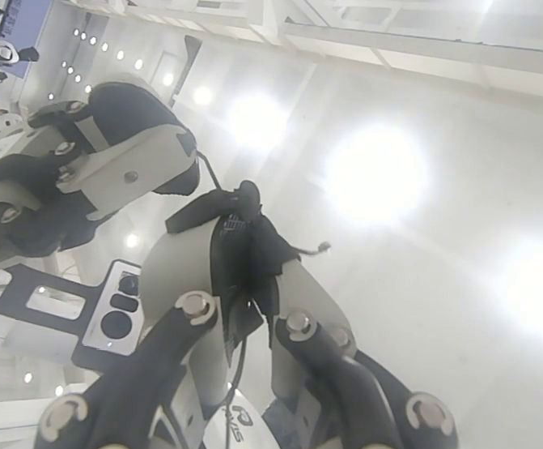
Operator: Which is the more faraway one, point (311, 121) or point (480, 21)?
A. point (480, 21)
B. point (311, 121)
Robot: B
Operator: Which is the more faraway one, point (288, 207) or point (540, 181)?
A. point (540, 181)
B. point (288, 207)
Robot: B
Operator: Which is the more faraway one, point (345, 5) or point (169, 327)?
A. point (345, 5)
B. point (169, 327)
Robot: A
